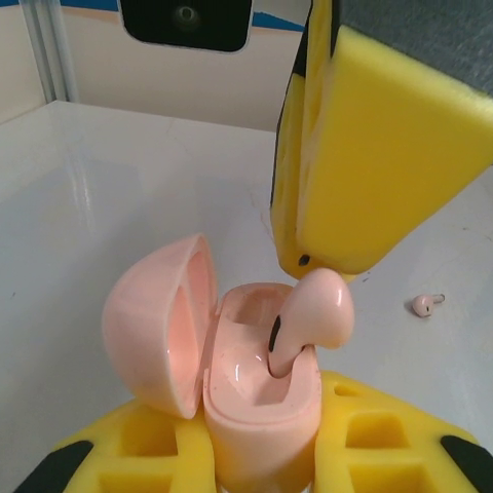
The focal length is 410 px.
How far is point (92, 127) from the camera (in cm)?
56.0
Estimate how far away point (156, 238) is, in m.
0.360
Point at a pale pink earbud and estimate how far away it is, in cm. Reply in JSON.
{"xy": [315, 315], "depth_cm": 7.1}
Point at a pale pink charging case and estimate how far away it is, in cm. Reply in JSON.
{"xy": [162, 348], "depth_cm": 5.9}
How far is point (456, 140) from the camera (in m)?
0.065
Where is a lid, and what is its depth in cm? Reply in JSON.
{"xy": [160, 307], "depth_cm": 6.4}
